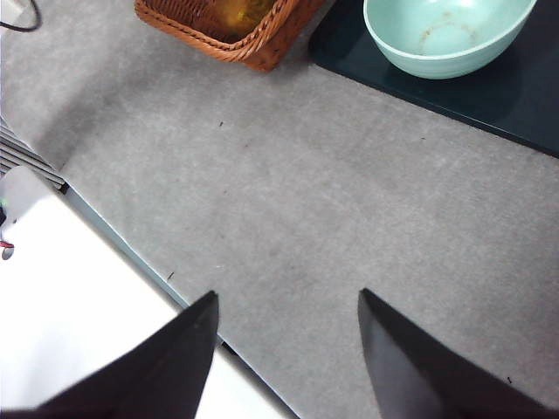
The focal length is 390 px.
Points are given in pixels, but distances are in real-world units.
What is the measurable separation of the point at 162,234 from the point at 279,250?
0.405 feet

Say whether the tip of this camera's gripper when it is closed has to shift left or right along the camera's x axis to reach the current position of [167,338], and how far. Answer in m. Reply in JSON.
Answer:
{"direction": "left", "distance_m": 0.028}

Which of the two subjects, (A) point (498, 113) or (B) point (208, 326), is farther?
(A) point (498, 113)

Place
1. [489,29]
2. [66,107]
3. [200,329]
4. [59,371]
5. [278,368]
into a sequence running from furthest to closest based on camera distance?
[66,107] → [59,371] → [489,29] → [278,368] → [200,329]

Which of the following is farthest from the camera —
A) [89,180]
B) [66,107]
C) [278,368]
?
[66,107]

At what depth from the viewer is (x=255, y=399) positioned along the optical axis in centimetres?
29.5

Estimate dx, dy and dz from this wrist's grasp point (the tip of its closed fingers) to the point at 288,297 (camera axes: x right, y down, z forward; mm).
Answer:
(1, 41, 188)

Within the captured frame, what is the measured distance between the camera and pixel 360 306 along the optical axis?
0.382 feet

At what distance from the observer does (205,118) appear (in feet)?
1.347

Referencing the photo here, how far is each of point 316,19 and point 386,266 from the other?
10.34 inches

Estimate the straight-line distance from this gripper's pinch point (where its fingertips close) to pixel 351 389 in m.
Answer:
0.183

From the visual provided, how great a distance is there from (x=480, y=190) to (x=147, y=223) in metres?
0.298

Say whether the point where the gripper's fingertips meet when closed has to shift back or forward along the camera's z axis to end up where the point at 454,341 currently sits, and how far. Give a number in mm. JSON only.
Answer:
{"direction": "forward", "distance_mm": 137}

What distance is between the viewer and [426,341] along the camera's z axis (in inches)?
3.48

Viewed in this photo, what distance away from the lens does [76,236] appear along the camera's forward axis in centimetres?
41.9

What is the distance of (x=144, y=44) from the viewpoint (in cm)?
48.9

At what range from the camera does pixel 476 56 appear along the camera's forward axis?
273 millimetres

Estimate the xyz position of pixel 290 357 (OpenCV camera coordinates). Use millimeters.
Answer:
(3, 112, 295)

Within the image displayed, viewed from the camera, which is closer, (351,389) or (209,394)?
(351,389)

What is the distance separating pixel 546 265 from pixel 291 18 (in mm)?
289

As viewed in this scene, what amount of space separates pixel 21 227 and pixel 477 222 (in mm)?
473

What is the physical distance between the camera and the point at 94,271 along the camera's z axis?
15.49 inches

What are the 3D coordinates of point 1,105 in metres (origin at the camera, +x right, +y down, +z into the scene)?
(-0.407, -0.147, 0.562)

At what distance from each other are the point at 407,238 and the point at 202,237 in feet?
0.591

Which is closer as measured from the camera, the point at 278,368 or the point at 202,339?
the point at 202,339

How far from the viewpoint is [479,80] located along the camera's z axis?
31.2 centimetres

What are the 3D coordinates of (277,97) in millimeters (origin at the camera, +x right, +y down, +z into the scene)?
(-9, -109, 385)
